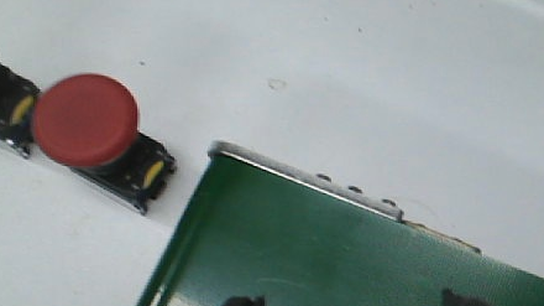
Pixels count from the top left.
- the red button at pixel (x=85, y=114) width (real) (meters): 0.038
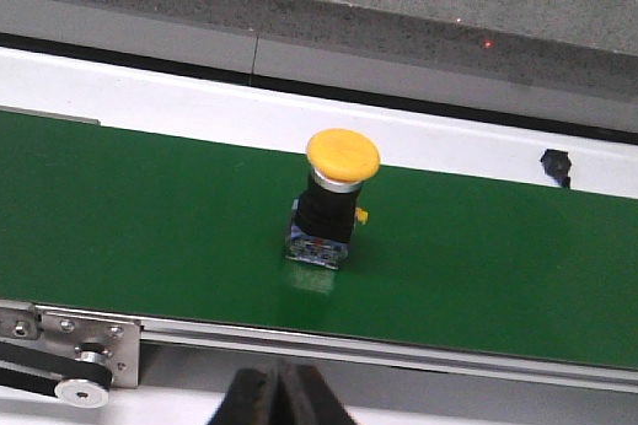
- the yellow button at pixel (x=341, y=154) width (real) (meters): 0.037
